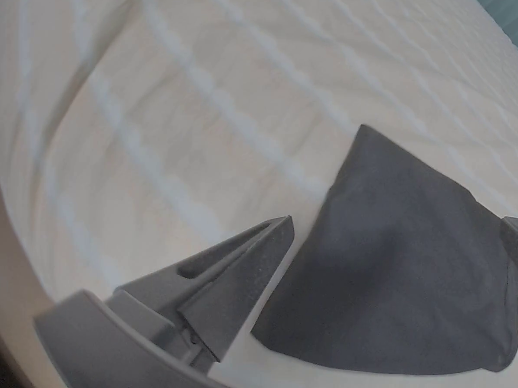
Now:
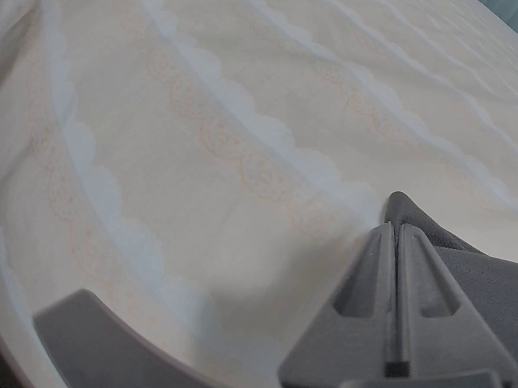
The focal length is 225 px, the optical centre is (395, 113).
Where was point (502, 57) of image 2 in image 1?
[460, 41]
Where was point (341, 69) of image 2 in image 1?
[337, 47]
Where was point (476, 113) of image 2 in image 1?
[417, 80]
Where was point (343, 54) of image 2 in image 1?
[338, 38]
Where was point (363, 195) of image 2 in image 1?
[343, 110]
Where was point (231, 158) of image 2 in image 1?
[287, 87]
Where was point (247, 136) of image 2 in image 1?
[293, 78]
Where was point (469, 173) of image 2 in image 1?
[402, 112]
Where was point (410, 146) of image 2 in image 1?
[370, 92]
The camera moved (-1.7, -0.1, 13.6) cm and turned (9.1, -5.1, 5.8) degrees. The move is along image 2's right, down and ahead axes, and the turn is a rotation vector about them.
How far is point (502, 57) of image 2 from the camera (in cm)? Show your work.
In image 1: (460, 41)
Lens distortion: too large to triangulate
Estimated depth ≈ 43.2 cm
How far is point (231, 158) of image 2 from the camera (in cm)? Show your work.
In image 1: (287, 87)
Lens distortion: too large to triangulate
Estimated depth ≈ 8.4 cm
